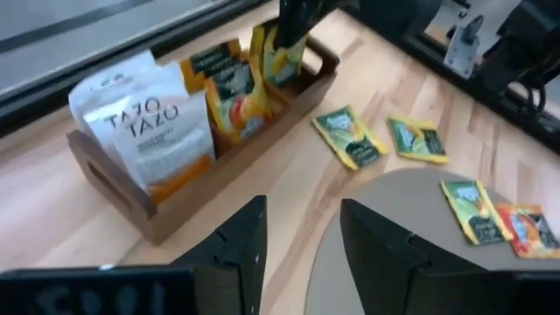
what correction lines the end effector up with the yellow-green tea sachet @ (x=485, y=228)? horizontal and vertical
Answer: Right 21.7 centimetres, down 12.5 centimetres.
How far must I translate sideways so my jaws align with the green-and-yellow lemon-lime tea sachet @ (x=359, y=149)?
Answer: Right 7.6 centimetres.
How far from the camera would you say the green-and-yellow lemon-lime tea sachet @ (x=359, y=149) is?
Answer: 32.1 centimetres.
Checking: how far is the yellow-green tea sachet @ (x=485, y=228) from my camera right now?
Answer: 31.6 centimetres.
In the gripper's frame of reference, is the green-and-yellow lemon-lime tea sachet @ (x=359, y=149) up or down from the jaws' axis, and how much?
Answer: Down 4.3 centimetres.
